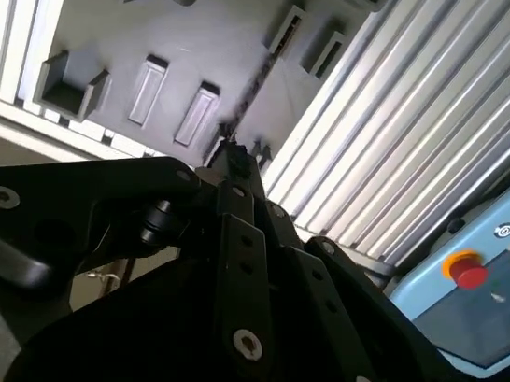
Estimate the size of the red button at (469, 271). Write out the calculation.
Real span ≈ 2.8 cm
Edge pixels: (454, 281), (481, 264)
Span in pixels = √((481 - 454)² + (281 - 264)²) = 32 px
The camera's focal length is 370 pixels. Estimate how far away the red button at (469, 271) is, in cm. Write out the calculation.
Distance from the camera = focal length · real span / span in pixels = 370 · 2.8 / 32 = 32.4 cm
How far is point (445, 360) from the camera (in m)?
0.086
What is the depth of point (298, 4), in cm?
27.3
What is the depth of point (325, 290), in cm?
8.8
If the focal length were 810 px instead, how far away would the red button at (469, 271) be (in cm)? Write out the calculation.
Distance from the camera = focal length · real span / span in pixels = 810 · 2.8 / 32 = 70.9 cm
